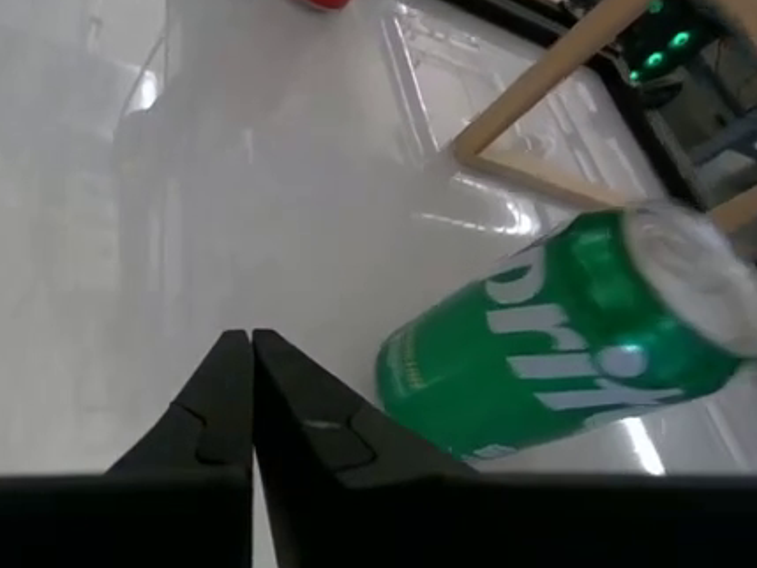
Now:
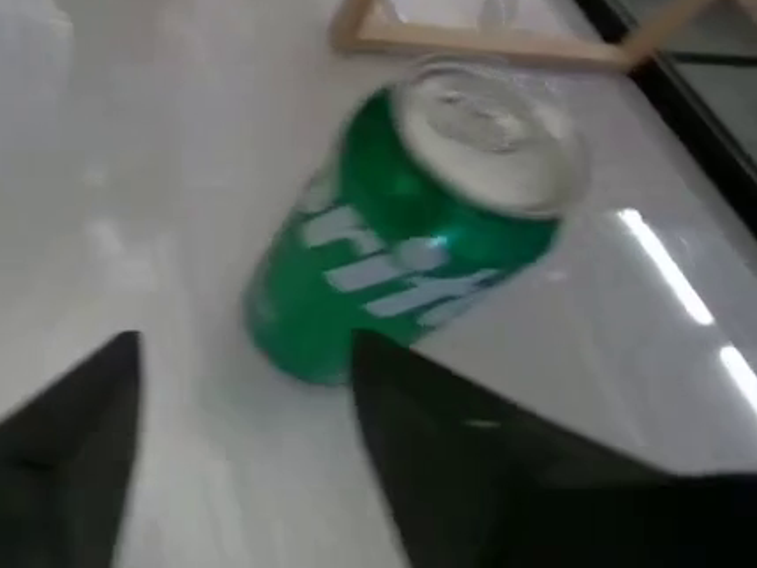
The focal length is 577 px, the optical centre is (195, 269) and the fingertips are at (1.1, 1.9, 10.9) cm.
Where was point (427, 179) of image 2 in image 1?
[652, 300]
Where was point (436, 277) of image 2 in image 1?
[623, 385]
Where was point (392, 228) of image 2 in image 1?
[596, 333]
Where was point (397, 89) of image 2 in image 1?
[621, 220]
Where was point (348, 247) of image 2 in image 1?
[543, 340]
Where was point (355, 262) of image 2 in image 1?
[549, 354]
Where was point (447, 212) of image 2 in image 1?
[655, 332]
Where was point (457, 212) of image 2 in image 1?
[664, 334]
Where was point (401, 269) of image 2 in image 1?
[595, 370]
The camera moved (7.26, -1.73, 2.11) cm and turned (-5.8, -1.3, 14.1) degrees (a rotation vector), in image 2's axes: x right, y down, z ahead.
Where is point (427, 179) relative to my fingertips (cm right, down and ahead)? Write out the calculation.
In image 1: (652, 300)
Lens distortion: small
With the camera's turn undone = (652, 300) rotated by (5.8, 1.3, -14.1) degrees = (664, 125)
Disparity in x = 664 - 427 = 237 px
Pixels from centre = 664 - 195 = 469 px
Depth = (focal length * move right - pixels from centre * move ahead) / disparity = (577 * 7.26 - 469 * 2.11) / 237 = (4189.02 - 989.59) / 237 = 3199.43 / 237 = 13.5 cm
Right of the camera = (x - centre x) * depth / focal length = (427 - 195) * 13.5 / 577 = 5.4 cm
Down from the camera = (y - centre y) * depth / focal length = (179 - 269) * 13.5 / 577 = -2.1 cm
From the fingertips = (right, down, depth) - fingertips = (5.4, -2.1, 13.5) - (1.1, 1.9, 10.9) = (4.3, -4.0, 2.6) cm
Between the fingers? no
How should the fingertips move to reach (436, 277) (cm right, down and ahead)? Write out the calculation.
In image 1: (623, 385)
Lens distortion: small
With the camera's turn undone = (623, 385) rotated by (5.8, 1.3, -14.1) degrees = (649, 217)
Disparity in x = 649 - 436 = 213 px
Pixels from centre = 649 - 195 = 454 px
Depth = (focal length * move right - pixels from centre * move ahead) / disparity = (577 * 7.26 - 454 * 2.11) / 213 = (4189.02 - 957.94) / 213 = 3231.08 / 213 = 15.2 cm
Right of the camera = (x - centre x) * depth / focal length = (436 - 195) * 15.2 / 577 = 6.3 cm
Down from the camera = (y - centre y) * depth / focal length = (277 - 269) * 15.2 / 577 = 0.2 cm
From the fingertips = (right, down, depth) - fingertips = (6.3, 0.2, 15.2) - (1.1, 1.9, 10.9) = (5.2, -1.7, 4.3) cm
Between the fingers? no
